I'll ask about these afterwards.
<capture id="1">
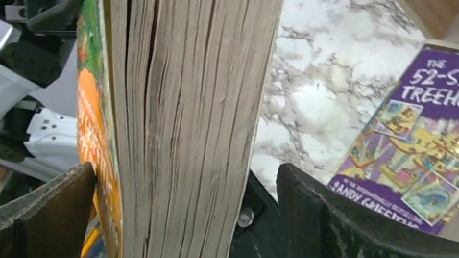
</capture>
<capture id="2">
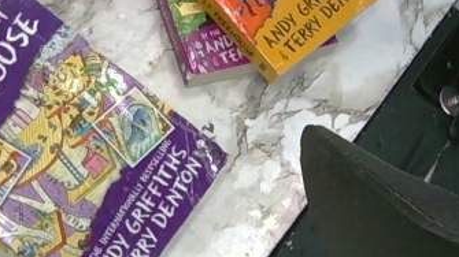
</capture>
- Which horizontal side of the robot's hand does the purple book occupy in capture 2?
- Left.
